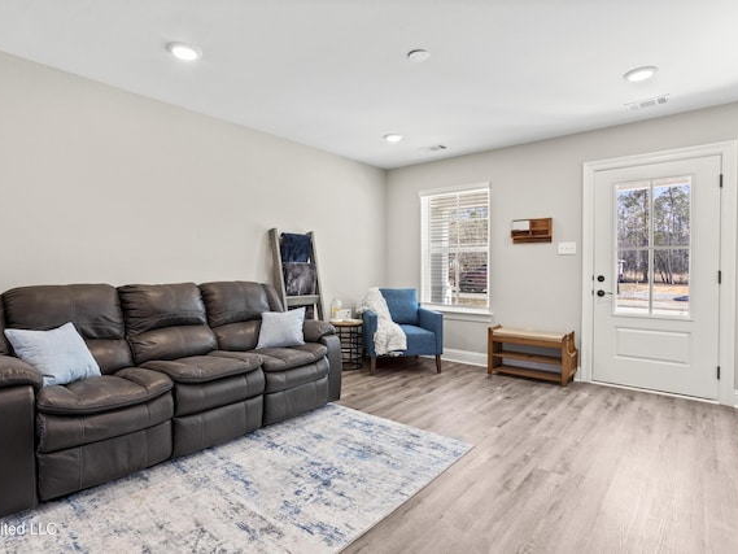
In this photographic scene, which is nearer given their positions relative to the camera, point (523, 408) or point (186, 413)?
point (186, 413)

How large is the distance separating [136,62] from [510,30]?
2.37 metres

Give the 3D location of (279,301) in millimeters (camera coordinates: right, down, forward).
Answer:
(-842, 231, 3875)

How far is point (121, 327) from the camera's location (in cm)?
281

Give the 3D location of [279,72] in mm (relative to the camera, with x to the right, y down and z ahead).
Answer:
(-624, -1423, 2871)

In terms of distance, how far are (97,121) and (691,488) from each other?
439 cm

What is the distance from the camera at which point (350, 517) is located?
1911 mm

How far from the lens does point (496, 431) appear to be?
295 centimetres

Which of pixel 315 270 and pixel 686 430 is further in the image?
pixel 315 270

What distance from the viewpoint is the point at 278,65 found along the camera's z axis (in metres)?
2.78

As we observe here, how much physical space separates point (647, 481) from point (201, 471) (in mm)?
2444

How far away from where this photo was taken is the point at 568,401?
11.9ft

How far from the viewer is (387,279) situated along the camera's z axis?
577 centimetres

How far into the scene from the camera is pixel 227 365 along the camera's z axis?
2.62 meters

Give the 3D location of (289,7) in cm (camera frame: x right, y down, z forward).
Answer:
(-41, -141, 216)

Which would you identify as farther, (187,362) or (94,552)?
(187,362)

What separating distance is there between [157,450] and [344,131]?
10.4ft

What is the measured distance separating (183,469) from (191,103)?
277 cm

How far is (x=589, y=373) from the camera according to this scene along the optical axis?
4.21m

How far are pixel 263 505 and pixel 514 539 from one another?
1.14 meters

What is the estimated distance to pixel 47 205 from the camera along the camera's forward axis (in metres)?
2.78

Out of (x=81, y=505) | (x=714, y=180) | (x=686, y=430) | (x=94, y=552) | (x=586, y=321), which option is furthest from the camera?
(x=586, y=321)

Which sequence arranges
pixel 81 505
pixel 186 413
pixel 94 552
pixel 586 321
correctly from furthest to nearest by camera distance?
pixel 586 321 > pixel 186 413 > pixel 81 505 > pixel 94 552
